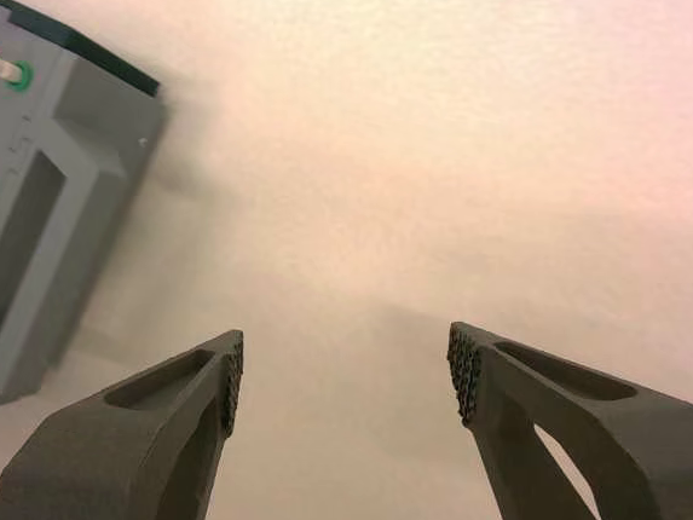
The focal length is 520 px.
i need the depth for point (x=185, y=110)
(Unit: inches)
Roughly 12.2 in.

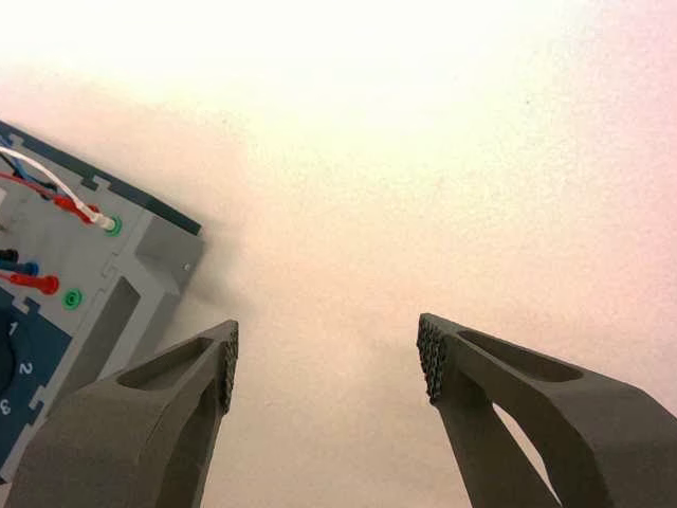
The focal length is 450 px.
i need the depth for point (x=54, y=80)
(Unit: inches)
Roughly 18.3 in.

